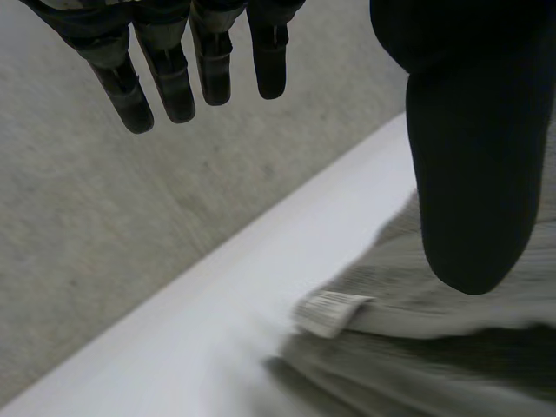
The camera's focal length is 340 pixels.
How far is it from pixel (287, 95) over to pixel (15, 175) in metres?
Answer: 0.536 m
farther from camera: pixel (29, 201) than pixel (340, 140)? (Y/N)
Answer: N
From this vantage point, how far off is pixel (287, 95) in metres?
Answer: 0.768 m
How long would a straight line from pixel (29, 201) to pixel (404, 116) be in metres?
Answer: 0.836 m
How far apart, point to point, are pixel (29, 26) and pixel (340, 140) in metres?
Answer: 0.636 m
